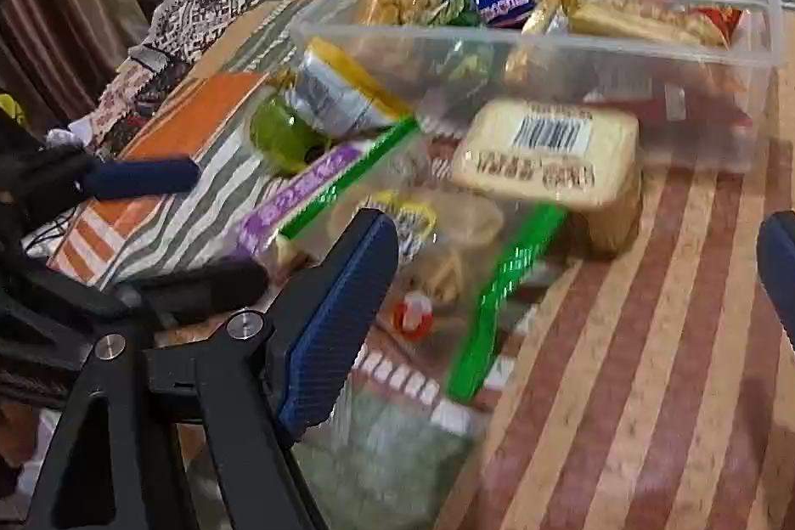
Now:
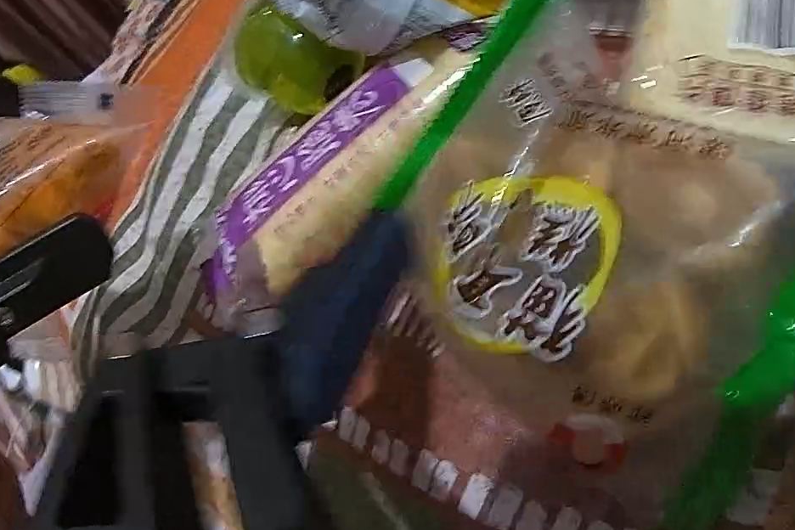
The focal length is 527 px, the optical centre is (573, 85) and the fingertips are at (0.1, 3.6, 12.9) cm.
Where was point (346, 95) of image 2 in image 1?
[323, 158]
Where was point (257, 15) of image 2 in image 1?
[268, 104]
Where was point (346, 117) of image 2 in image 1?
[324, 169]
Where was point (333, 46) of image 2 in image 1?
[314, 129]
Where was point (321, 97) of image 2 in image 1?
[302, 161]
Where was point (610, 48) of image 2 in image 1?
[449, 144]
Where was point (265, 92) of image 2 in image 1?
[264, 154]
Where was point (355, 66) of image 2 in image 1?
[324, 144]
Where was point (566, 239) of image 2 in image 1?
[407, 219]
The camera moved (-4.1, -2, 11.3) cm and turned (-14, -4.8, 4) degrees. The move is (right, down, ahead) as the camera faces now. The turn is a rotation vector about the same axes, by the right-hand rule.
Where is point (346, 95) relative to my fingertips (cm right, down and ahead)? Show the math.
In image 1: (323, 158)
Lens distortion: too large to triangulate
Depth ≈ 14.5 cm
Right of the camera ≈ -6.7 cm
Down from the camera ≈ 0.3 cm
Offset = (right, down, depth) - fingertips = (-6.7, 0.3, 14.5) - (0.1, 3.6, 12.9) = (-6.8, -3.3, 1.6) cm
Between the fingers? no
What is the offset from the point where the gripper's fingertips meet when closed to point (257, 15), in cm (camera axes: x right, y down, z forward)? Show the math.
In image 1: (268, 104)
Lens distortion: too large to triangulate
Depth ≈ 16.0 cm
Right of the camera ≈ -11.1 cm
Down from the camera ≈ -2.5 cm
Offset = (right, down, depth) - fingertips = (-11.1, -2.5, 16.0) - (0.1, 3.6, 12.9) = (-11.2, -6.1, 3.1) cm
Between the fingers? no
